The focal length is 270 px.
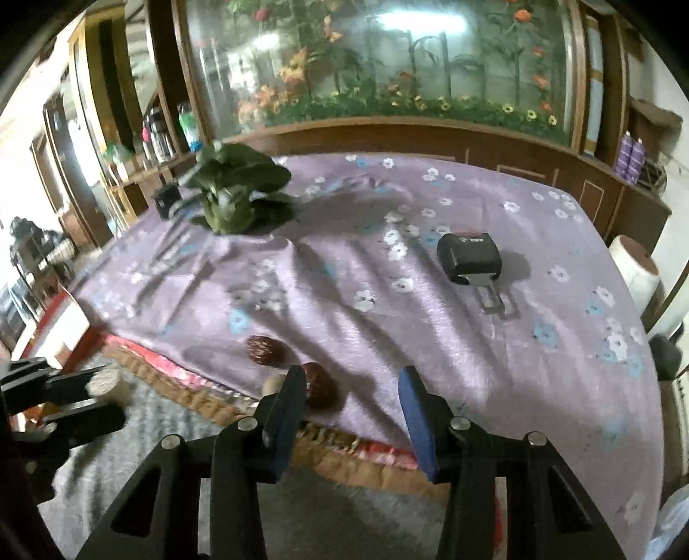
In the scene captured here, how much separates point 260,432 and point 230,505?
0.03 metres

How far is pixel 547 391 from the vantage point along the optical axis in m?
0.13

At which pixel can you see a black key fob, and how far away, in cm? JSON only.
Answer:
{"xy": [470, 259], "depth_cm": 19.5}

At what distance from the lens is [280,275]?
23.8 cm

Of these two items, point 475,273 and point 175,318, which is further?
point 175,318

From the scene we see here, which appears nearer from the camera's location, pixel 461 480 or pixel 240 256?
pixel 461 480

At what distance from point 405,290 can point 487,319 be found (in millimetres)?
70

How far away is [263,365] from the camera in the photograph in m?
0.17

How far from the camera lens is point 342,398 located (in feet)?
0.49

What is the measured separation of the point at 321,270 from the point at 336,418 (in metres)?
0.13

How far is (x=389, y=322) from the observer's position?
0.625 ft

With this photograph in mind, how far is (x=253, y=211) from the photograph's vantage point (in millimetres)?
298

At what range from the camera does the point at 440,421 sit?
0.08 meters

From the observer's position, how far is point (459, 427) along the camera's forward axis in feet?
0.24

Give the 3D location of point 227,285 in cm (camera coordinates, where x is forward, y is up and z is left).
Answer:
(23.8, 2.0, 11.6)

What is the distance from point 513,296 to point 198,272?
30.8cm

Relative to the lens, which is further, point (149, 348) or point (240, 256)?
point (240, 256)

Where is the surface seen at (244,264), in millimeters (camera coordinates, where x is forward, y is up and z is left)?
(258, 44, 106)
